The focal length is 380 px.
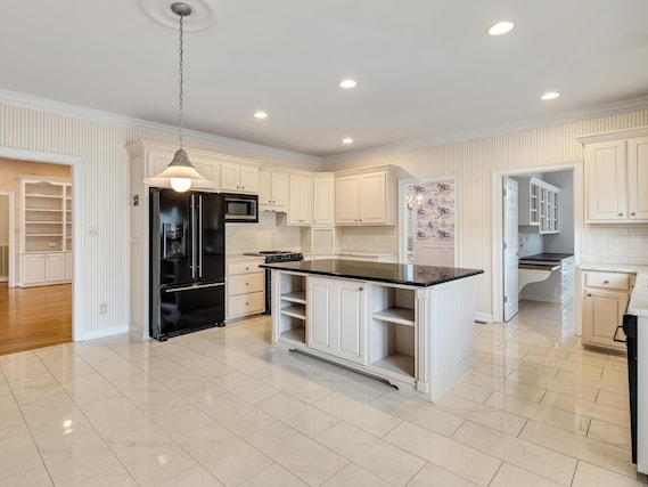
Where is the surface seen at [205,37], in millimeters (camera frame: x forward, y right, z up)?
(2683, -857, 1487)

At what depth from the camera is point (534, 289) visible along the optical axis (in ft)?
22.2

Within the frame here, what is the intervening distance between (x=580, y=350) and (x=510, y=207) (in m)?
2.14

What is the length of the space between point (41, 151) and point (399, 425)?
4372 mm

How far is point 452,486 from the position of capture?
189 cm

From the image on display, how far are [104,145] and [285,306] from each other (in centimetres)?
289

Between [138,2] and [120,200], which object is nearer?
[138,2]

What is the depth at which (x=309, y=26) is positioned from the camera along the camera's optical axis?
102 inches

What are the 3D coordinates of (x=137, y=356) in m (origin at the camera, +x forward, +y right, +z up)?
(3.78, -1.91, -1.15)

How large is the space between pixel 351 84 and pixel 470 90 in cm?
121

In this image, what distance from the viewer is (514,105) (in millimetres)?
4272

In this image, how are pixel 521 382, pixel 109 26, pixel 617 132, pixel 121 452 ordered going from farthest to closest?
pixel 617 132
pixel 521 382
pixel 109 26
pixel 121 452

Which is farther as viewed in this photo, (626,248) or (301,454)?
(626,248)

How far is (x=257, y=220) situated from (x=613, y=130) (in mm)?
4397

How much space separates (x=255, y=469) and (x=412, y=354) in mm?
1791

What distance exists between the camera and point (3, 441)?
2206 mm

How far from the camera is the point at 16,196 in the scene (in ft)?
26.0

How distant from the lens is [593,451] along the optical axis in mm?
2233

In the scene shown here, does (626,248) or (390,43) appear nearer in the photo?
(390,43)

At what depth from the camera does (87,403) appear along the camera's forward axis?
2727mm

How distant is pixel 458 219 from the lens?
549 cm

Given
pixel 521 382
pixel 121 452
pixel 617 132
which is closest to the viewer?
pixel 121 452

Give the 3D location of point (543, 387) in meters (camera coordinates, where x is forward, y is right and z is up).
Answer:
(3.11, 1.76, -1.15)
